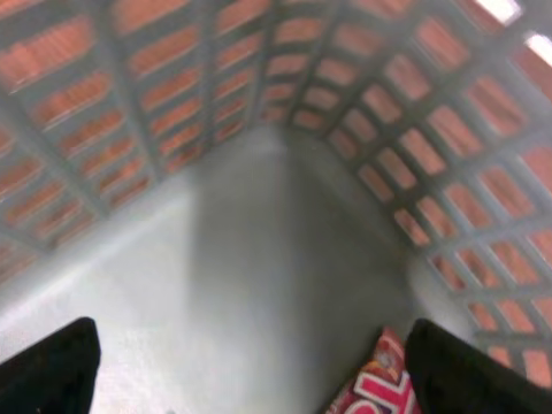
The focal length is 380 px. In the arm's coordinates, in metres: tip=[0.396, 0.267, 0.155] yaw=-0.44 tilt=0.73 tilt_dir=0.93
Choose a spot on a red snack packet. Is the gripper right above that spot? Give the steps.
Red snack packet: at (378, 392)
Spot straight below the gripper: (207, 319)
Offset right in the picture ≈ 0.102 m
Offset up in the picture ≈ -0.041 m
Picture right, in the arm's axes = (cos(yaw), sin(yaw)) = (cos(-0.44), sin(-0.44)) = (0.905, -0.426)
Picture up, in the arm's axes = (-sin(yaw), cos(yaw)) = (0.426, 0.905)
Move = offset right * picture right + offset up * picture up = 0.102 * (0.905, -0.426) + (-0.041) * (0.426, 0.905) = (0.075, -0.081) m
Goal = tip + move = (0.396, 0.267) + (0.075, -0.081) = (0.471, 0.186) m
Distance to move = sqrt(0.075^2 + (-0.081)^2) = 0.110 m
Lined up (within 0.02 m)? 0.110 >= 0.02, so no
